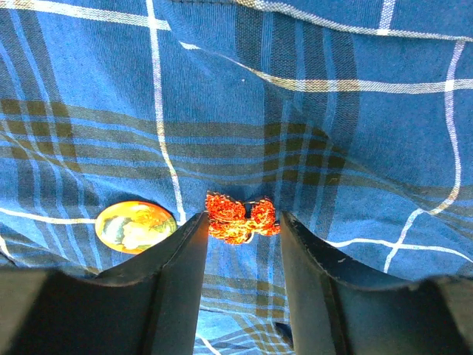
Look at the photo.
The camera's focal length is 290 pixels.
**If a divider is placed between the brooch and the round yellow-green badge, on which side of it in the image does the brooch end up, left or right?**
right

**Sideways bump of the round yellow-green badge with the gripper: trailing edge is right or left, camera view?**
right

